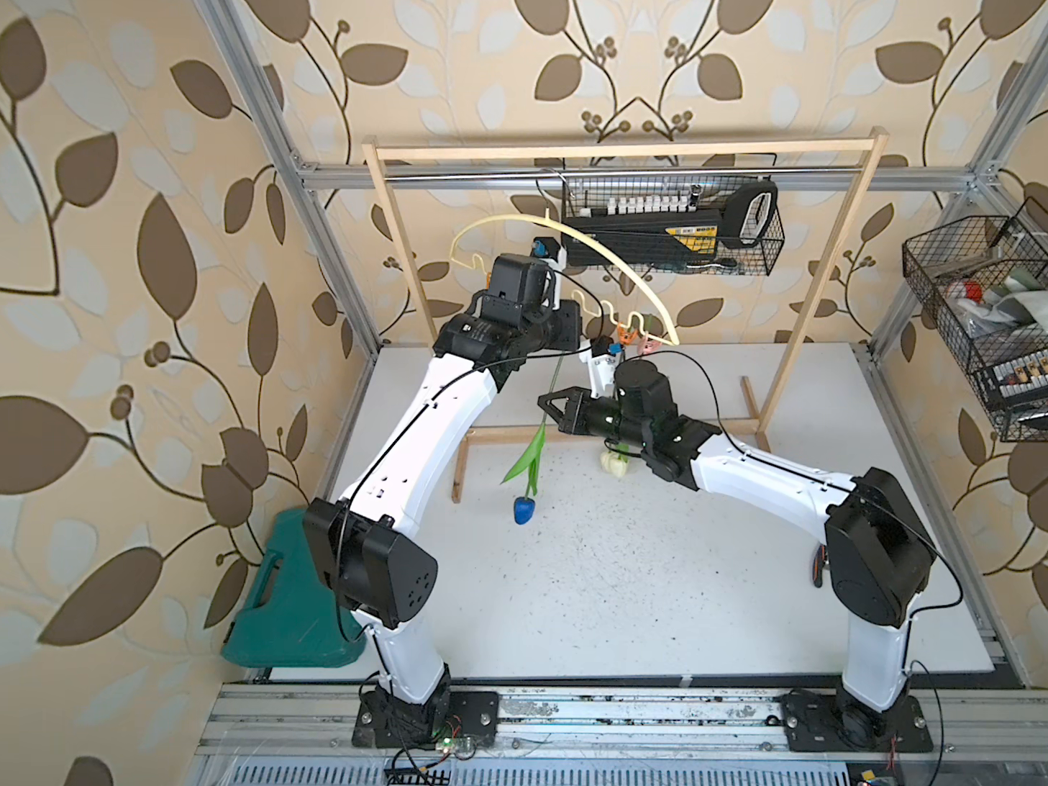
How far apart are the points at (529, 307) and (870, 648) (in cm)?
53.4
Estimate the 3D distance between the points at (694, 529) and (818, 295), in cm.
44.7
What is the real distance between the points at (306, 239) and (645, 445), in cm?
79.0
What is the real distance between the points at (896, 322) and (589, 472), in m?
0.77
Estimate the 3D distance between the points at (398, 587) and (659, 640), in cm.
50.7
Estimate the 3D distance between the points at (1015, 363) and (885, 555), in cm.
42.6
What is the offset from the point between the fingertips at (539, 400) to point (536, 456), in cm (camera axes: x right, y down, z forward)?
-0.4, 8.6, -0.4
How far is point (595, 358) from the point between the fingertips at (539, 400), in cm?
12.0
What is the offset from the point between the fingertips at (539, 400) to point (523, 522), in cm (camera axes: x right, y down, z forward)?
-2.6, 18.9, 0.2
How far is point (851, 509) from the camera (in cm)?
52.6
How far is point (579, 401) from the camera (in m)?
0.73
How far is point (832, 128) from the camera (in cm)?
88.0
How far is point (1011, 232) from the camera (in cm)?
83.3
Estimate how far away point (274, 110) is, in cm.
85.7
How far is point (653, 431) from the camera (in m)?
0.67
